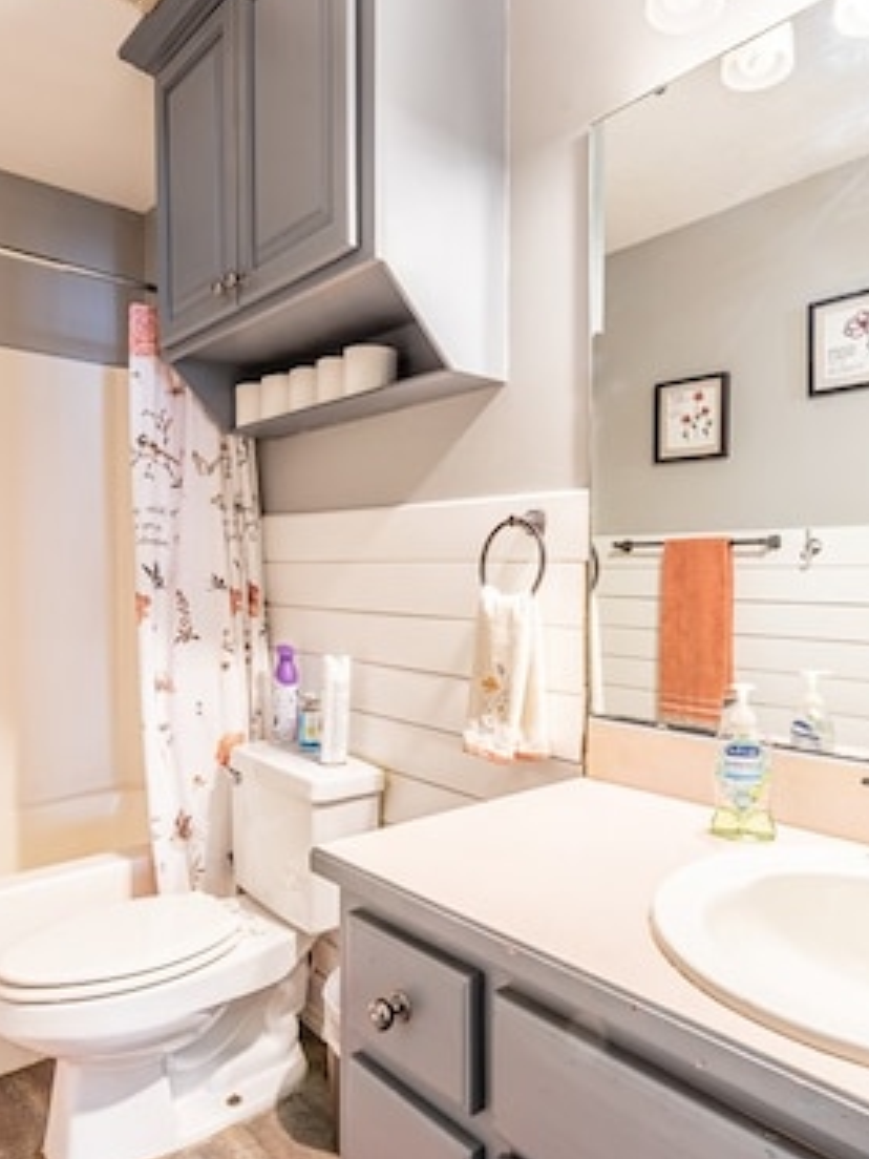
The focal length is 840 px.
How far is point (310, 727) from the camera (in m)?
1.957
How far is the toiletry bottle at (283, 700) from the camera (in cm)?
208.0
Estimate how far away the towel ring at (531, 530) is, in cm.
155.1
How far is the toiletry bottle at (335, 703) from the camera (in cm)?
188.2
